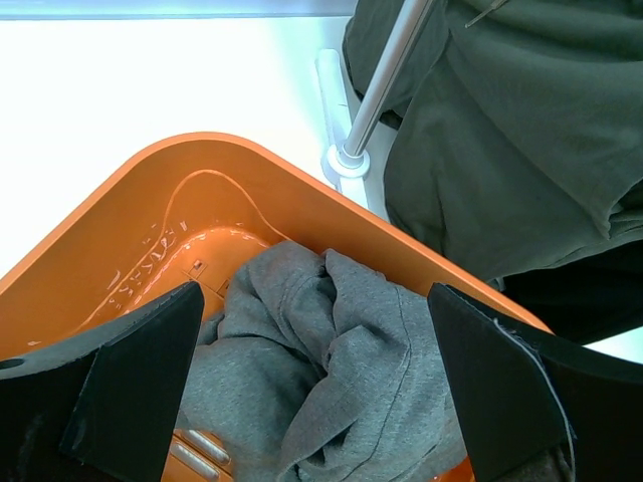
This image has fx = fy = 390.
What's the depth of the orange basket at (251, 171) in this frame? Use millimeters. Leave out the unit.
323
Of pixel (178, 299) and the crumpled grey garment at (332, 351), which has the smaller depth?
pixel (178, 299)
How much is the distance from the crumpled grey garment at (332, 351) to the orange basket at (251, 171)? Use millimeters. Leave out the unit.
164
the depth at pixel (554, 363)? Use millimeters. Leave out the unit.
76
